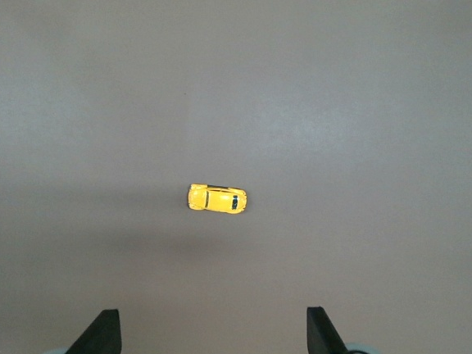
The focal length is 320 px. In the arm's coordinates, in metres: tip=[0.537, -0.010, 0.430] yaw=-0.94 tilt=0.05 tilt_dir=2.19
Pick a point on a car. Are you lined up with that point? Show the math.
Car: at (220, 199)
Going straight down, the gripper lands at: (237, 204)
Gap right in the picture ≈ -0.030 m
Gap up in the picture ≈ 0.011 m
Picture right, in the arm's axes = (cos(yaw), sin(yaw)) = (cos(-0.94), sin(-0.94)) = (0.590, -0.808)
Picture up, in the arm's axes = (-sin(yaw), cos(yaw)) = (0.808, 0.590)
Move = gap right · picture right + gap up · picture up = -0.030 · (0.590, -0.808) + 0.011 · (0.808, 0.590) = (-0.009, 0.031) m
Target = tip + move = (0.537, -0.010) + (-0.009, 0.031) = (0.528, 0.021) m
Length of the move = √((-0.009)² + 0.031²) = 0.032 m
Lined up (within 0.02 m)? 0.032 ≥ 0.02, so no
